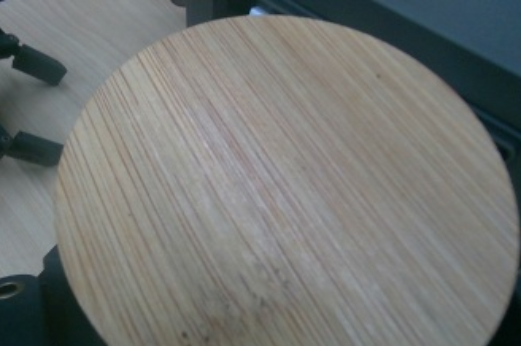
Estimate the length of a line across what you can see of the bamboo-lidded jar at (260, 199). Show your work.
Actual span ≈ 8.3 cm
Edge pixels: (57, 199), (513, 199)
Span in the image = 513 - 57 = 456 px
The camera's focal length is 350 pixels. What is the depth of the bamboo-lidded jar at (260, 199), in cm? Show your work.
Distance = focal length * actual span / span in the image = 350 * 8.3 / 456 = 6.4 cm
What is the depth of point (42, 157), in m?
0.25
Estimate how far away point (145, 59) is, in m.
0.07
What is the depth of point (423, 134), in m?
0.07
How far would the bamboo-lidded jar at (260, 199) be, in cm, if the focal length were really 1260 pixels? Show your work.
Distance = focal length * actual span / span in the image = 1260 * 8.3 / 456 = 22.9 cm
